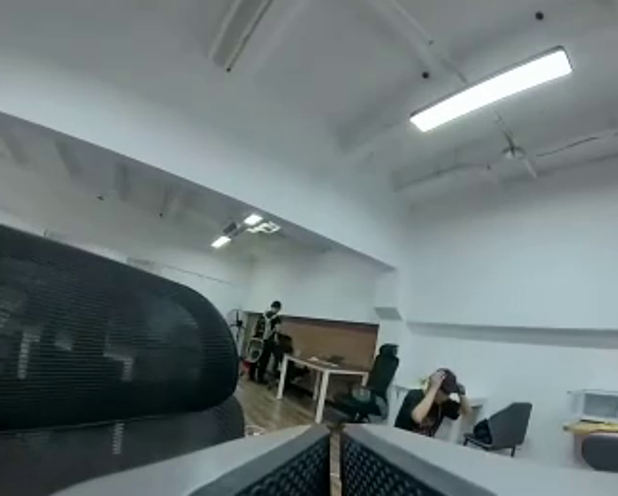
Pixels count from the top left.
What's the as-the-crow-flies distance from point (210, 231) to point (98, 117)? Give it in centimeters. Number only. 338.4
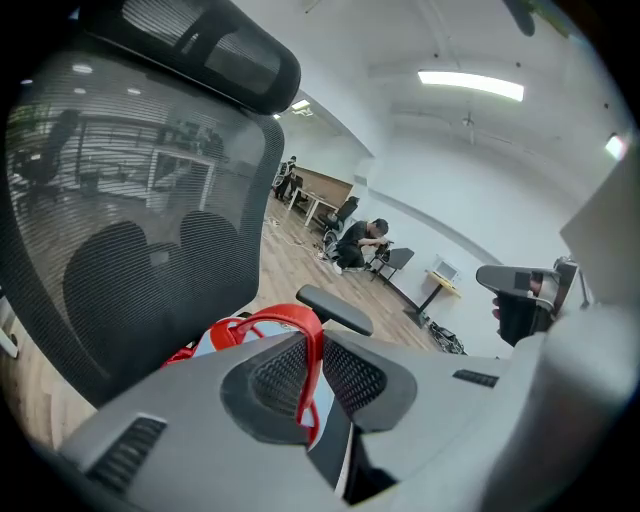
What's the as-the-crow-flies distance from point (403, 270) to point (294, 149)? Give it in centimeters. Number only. 559.6
